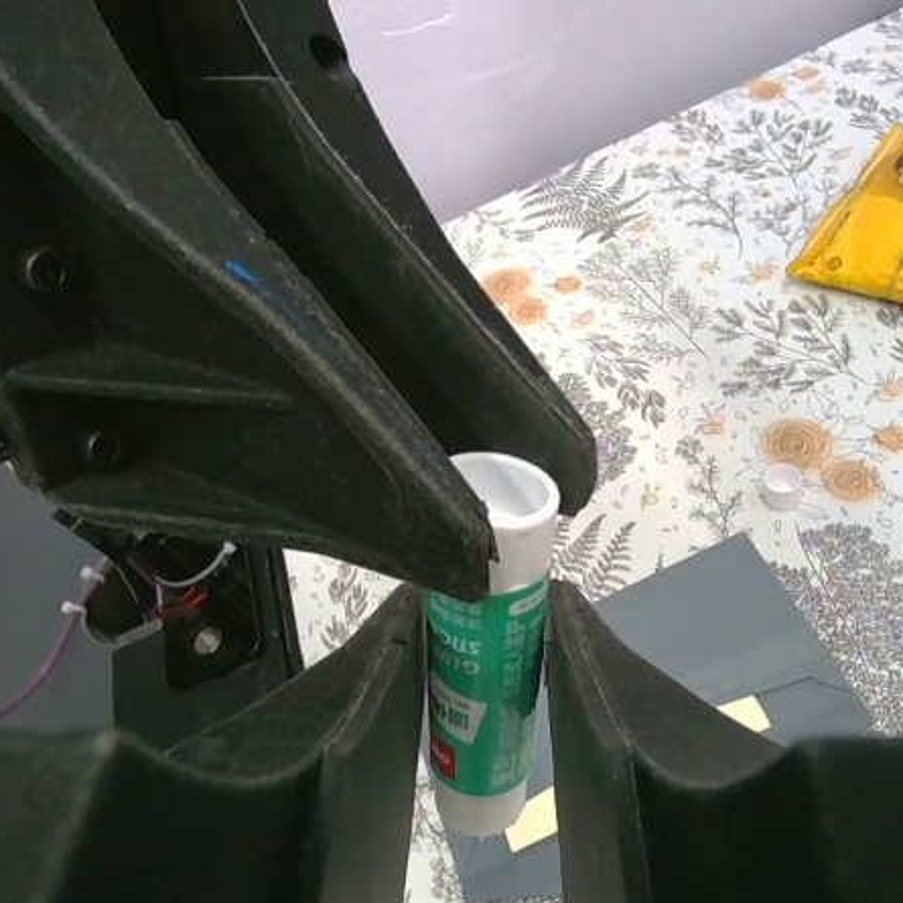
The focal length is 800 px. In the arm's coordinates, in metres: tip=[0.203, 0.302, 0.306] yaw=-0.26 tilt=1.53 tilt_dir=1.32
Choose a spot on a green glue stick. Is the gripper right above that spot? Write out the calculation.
Green glue stick: at (481, 644)
Where the gripper would land: (486, 598)
Error right in the picture ≈ 0.005 m
Error up in the picture ≈ -0.018 m
Picture right, in the arm's axes = (cos(yaw), sin(yaw)) = (cos(-0.26), sin(-0.26)) = (0.966, -0.257)
Picture up, in the arm's axes = (-sin(yaw), cos(yaw)) = (0.257, 0.966)
Move = error right · picture right + error up · picture up = 0.005 · (0.966, -0.257) + (-0.018) · (0.257, 0.966) = (0.000, -0.019) m
Target = tip + move = (0.203, 0.302) + (0.000, -0.019) = (0.203, 0.283) m
Distance to move = √(0.000² + (-0.019)²) = 0.019 m
Lined up (within 0.02 m)? 0.019 < 0.02, so yes
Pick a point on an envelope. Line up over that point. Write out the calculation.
Envelope: at (717, 619)
Where the gripper would land: (486, 598)
Error right in the picture ≈ 0.043 m
Error up in the picture ≈ 0.139 m (as if seen from straight overhead; perspective puts the point's pixel below the landing spot)
Picture right, in the arm's axes = (cos(yaw), sin(yaw)) = (cos(-0.26), sin(-0.26)) = (0.966, -0.257)
Picture up, in the arm's axes = (-sin(yaw), cos(yaw)) = (0.257, 0.966)
Move = error right · picture right + error up · picture up = 0.043 · (0.966, -0.257) + 0.139 · (0.257, 0.966) = (0.077, 0.123) m
Target = tip + move = (0.203, 0.302) + (0.077, 0.123) = (0.280, 0.425) m
Distance to move = √(0.077² + 0.123²) = 0.145 m
Lined up before moving (within 0.02 m)? 0.145 ≥ 0.02, so no
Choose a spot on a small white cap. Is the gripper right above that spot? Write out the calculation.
Small white cap: at (784, 481)
Where the gripper would land: (486, 598)
Error right in the picture ≈ 0.095 m
Error up in the picture ≈ 0.212 m
Picture right, in the arm's axes = (cos(yaw), sin(yaw)) = (cos(-0.26), sin(-0.26)) = (0.966, -0.257)
Picture up, in the arm's axes = (-sin(yaw), cos(yaw)) = (0.257, 0.966)
Move = error right · picture right + error up · picture up = 0.095 · (0.966, -0.257) + 0.212 · (0.257, 0.966) = (0.146, 0.180) m
Target = tip + move = (0.203, 0.302) + (0.146, 0.180) = (0.349, 0.482) m
Distance to move = √(0.146² + 0.180²) = 0.232 m
Lined up (within 0.02 m)? 0.232 ≥ 0.02, so no
